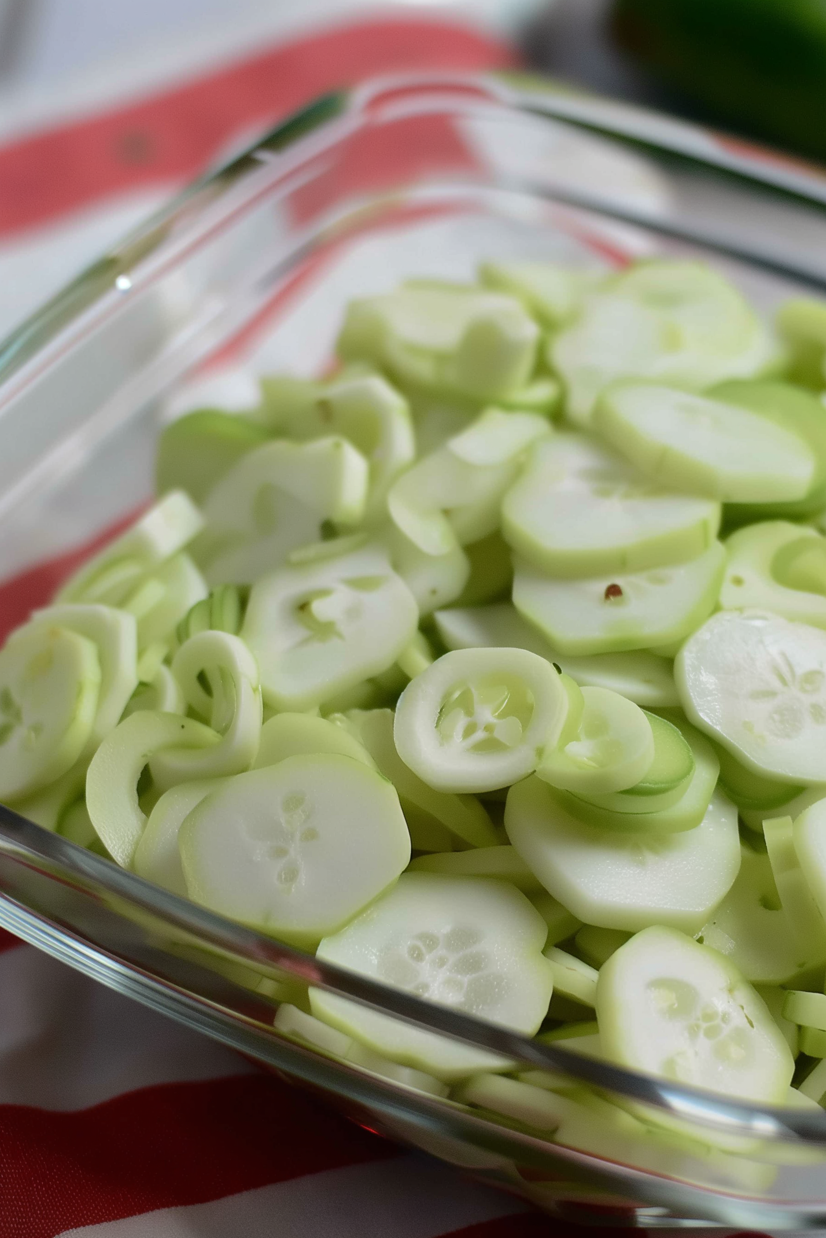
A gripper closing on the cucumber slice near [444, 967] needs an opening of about 4 centimeters.
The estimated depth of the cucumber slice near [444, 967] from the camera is 33 centimeters.
